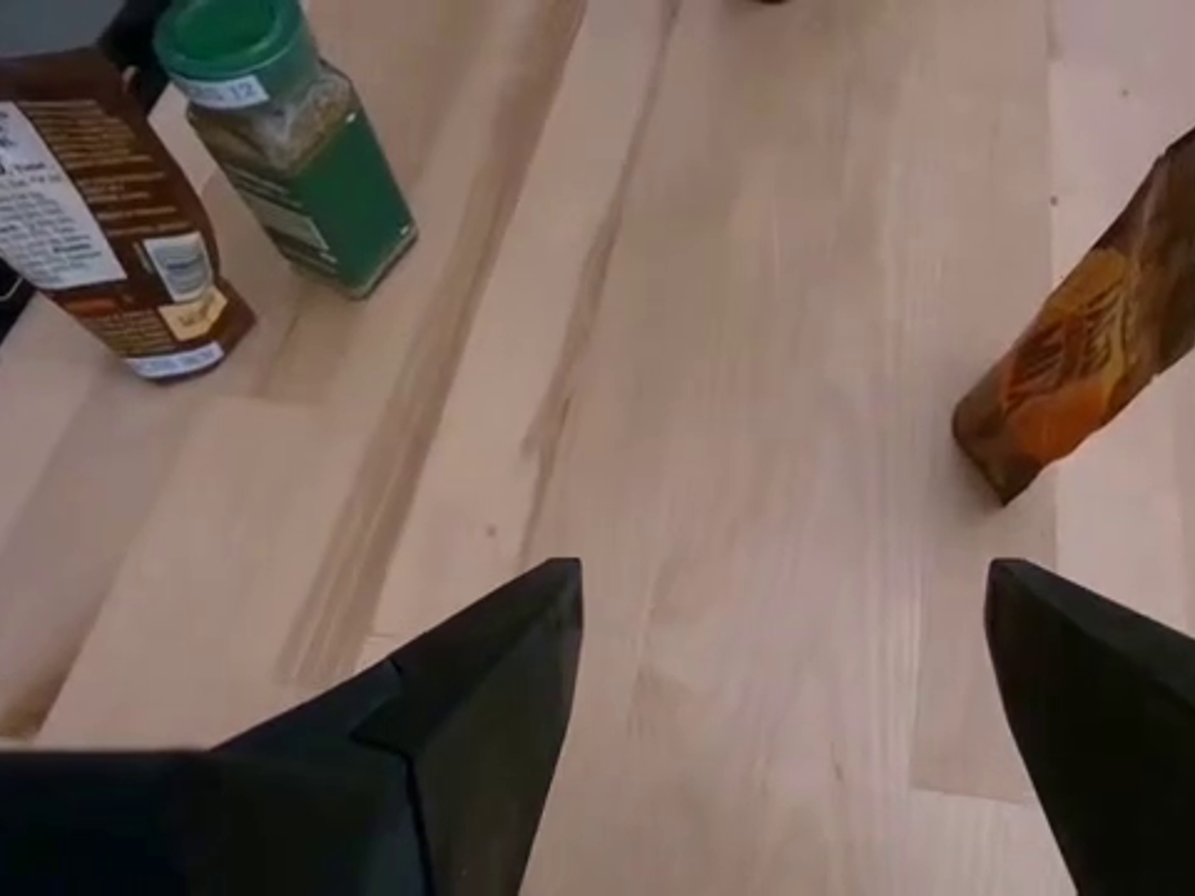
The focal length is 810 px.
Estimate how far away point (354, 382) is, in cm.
31.3
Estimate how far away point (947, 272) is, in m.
0.341
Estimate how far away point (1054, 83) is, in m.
0.391
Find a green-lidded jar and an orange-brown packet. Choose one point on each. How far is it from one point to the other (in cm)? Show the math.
Green-lidded jar: pixel (282, 125), depth ~ 25.8 cm
Orange-brown packet: pixel (1111, 332), depth ~ 23.1 cm
Offset in the image plane ~ 26.4 cm
Depth offset = 25.8 - 23.1 = 2.7 cm
Straight-line distance = sqrt(offset in the image plane**2 + depth offset**2) = sqrt(26.4**2 + 2.7**2) = 26.5 cm
